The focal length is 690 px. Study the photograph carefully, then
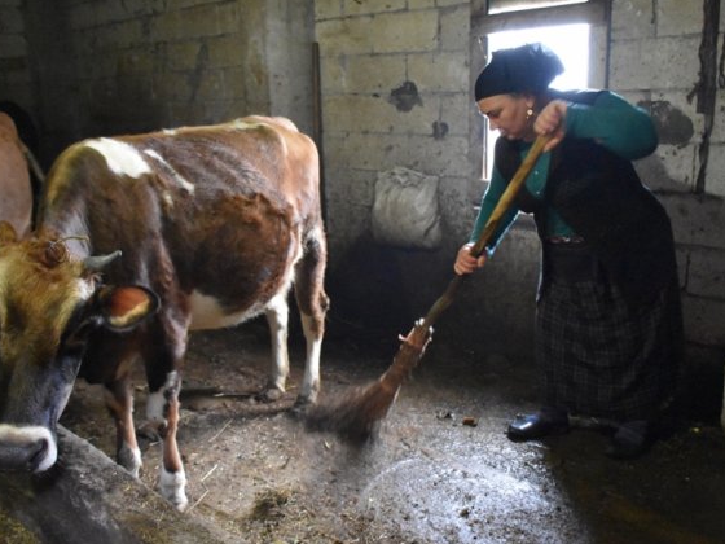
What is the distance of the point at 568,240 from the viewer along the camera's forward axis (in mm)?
3084

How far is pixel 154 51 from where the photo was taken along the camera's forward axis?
6481 mm

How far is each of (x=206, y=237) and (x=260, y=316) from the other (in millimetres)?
2414

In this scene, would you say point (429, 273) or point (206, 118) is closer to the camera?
point (429, 273)

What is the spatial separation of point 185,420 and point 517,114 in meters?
2.41

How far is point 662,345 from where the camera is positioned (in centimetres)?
317

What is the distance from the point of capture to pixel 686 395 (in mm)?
3861

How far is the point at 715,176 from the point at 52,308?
324 centimetres

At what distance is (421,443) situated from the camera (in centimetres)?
359

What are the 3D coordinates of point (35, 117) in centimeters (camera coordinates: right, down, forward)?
(-398, -188, 826)

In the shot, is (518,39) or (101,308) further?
(518,39)

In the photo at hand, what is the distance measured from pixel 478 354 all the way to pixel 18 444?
327cm

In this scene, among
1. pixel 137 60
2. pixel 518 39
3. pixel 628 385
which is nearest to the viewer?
pixel 628 385

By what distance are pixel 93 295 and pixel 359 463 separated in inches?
65.8

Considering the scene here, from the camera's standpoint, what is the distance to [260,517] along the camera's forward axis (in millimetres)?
2953

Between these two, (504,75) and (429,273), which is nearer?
(504,75)

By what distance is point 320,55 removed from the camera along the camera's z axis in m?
5.27

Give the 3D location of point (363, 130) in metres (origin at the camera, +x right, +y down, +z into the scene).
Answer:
(0.00, -1.06, 5.14)

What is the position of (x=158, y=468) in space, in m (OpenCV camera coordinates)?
(-1.00, 0.96, 3.34)

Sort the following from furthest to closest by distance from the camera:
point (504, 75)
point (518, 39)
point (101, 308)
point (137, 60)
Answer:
point (137, 60)
point (518, 39)
point (504, 75)
point (101, 308)

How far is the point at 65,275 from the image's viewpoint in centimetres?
218

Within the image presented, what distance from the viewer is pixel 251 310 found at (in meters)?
3.53

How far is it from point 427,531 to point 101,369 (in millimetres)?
1477
